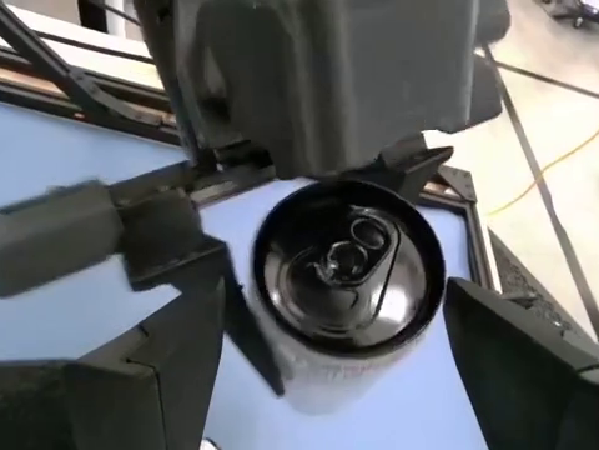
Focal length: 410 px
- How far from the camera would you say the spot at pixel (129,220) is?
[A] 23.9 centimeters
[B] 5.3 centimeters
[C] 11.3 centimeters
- C
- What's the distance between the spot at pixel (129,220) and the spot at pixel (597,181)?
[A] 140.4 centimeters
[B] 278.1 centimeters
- B
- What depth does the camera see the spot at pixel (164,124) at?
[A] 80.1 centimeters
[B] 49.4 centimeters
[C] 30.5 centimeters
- B
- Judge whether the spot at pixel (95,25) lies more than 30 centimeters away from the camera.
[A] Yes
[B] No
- A
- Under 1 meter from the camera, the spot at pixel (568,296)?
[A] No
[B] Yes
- A
